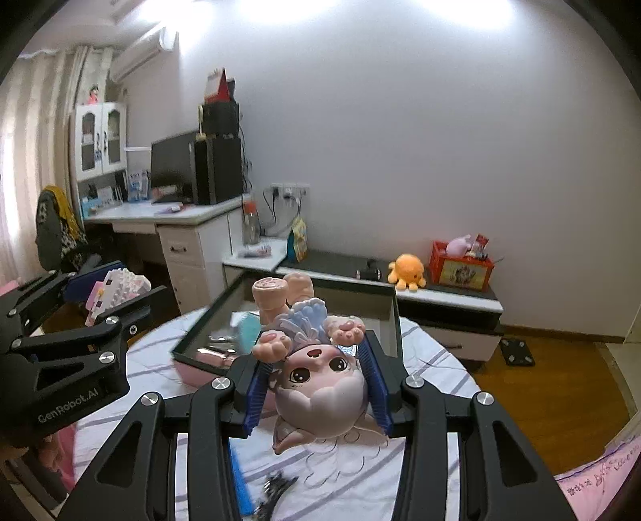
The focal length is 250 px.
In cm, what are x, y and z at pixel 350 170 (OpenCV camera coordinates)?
(18.9, -56.4, 124.3)

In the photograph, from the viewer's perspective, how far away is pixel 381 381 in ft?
0.251

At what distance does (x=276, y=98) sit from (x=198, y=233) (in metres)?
0.892

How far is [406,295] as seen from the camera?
1067 mm

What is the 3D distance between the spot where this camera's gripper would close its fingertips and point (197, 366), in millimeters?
197

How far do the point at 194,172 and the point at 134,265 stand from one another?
4.948ft

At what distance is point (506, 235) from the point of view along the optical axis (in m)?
1.117

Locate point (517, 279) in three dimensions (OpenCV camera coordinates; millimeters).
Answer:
(1289, 30, 1184)

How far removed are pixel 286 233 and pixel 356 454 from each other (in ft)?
4.520

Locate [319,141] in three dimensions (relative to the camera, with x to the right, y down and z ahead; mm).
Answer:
(20, -730, 1214)

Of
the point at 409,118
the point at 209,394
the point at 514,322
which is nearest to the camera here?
the point at 209,394

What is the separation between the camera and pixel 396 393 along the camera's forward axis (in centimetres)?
6.9

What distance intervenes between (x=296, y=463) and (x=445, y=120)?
4.721ft

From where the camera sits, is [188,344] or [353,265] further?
[353,265]

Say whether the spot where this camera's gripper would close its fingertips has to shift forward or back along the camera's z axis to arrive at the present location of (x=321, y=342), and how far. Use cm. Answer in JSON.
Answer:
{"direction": "back", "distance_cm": 2.7}

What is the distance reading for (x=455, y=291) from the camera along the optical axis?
1.092 meters

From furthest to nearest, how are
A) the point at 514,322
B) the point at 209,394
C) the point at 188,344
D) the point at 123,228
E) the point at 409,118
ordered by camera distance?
the point at 514,322 → the point at 123,228 → the point at 409,118 → the point at 188,344 → the point at 209,394

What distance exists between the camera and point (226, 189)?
4.088 feet

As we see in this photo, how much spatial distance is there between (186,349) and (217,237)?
1005 mm

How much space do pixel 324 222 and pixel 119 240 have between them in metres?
1.630

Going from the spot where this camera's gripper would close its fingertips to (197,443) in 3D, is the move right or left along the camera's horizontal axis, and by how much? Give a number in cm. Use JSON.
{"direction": "left", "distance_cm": 3.1}

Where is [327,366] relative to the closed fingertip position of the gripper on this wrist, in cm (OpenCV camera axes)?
(0.3, -0.2, -3.9)

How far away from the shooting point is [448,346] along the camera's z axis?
108.5 cm

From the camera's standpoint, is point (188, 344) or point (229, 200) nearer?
point (188, 344)

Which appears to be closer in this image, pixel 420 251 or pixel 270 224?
pixel 420 251

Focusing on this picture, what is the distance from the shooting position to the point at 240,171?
4.337 feet

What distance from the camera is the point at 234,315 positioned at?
0.378 meters
